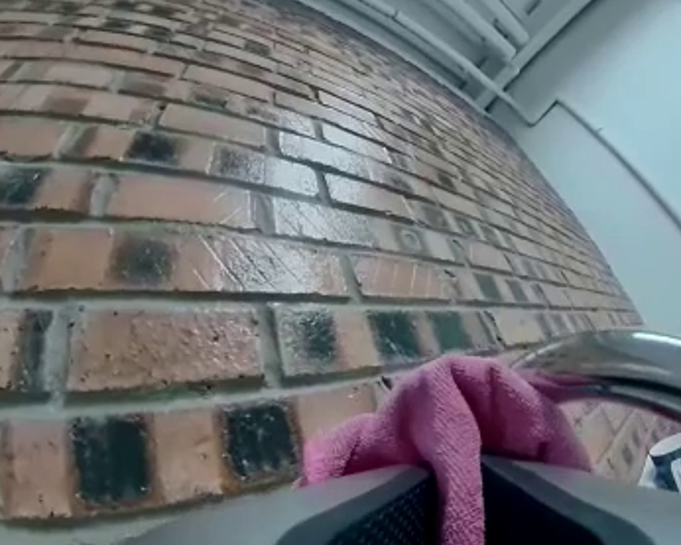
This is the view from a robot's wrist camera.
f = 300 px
Query: Tell me the distance between the camera and the pink cloth at 459,467. Roughly is fine. Not visible? Then just say 'absent'.
Result: 0.08 m, roughly.
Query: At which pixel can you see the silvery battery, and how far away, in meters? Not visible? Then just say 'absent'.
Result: absent
